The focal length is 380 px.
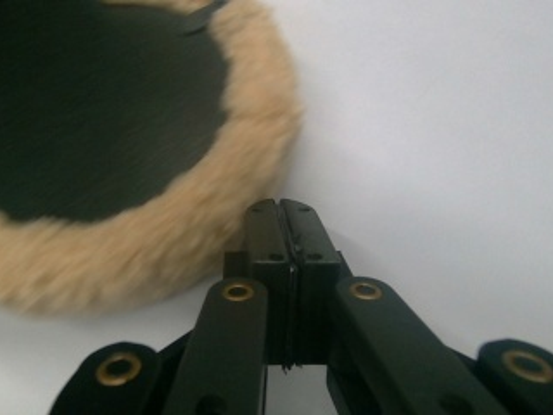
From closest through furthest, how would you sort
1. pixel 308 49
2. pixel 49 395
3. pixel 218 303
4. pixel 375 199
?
pixel 218 303 → pixel 49 395 → pixel 375 199 → pixel 308 49

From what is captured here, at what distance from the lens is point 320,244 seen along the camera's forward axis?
0.08 m

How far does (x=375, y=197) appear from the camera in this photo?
128 millimetres

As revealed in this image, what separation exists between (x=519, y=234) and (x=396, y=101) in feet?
0.20

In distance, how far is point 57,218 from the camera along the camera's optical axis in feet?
0.32

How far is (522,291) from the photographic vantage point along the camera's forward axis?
11.6 cm

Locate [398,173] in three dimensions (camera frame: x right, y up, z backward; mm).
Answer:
(41, 12, -132)

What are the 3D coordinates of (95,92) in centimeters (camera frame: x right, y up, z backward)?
(-6.6, 4.2, -13.2)

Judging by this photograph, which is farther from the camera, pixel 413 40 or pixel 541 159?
pixel 413 40

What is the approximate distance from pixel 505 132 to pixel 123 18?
0.522 feet

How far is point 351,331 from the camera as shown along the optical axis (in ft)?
0.20

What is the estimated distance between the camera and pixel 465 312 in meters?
0.11

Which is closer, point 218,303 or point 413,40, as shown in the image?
point 218,303

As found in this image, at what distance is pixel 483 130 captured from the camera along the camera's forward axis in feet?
0.47

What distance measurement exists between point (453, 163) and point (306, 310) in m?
0.09

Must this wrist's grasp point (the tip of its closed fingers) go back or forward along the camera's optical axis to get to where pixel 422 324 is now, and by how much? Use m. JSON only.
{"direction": "back", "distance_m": 0.051}

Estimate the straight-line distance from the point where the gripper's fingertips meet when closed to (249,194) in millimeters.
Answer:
16

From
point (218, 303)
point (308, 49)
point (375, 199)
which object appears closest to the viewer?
point (218, 303)

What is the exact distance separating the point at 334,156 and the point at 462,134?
48 millimetres

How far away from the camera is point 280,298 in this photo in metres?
0.07

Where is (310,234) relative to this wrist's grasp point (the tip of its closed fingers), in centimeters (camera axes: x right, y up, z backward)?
(0.8, 0.0, 2.8)

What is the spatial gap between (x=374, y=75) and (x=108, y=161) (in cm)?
10.6

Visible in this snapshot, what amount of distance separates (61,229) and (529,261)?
0.446 feet

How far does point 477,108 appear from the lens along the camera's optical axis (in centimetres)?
14.7

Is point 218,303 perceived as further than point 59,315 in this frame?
No

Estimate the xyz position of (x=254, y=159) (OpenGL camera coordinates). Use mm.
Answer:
(-6, 13, -105)

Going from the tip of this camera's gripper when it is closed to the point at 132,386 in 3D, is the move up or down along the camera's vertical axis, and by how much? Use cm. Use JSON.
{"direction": "down", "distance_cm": 1.8}
